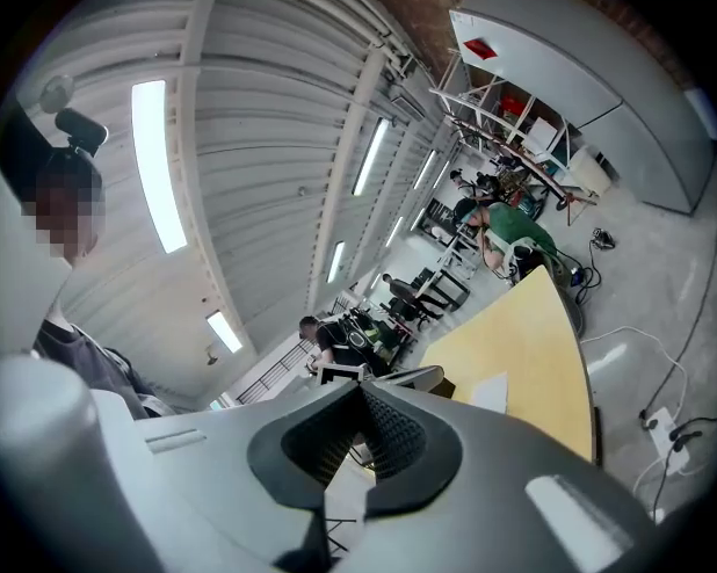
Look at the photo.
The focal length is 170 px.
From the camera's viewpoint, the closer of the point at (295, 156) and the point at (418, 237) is the point at (295, 156).
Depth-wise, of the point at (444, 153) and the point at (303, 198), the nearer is the point at (303, 198).
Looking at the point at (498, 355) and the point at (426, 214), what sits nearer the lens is the point at (498, 355).
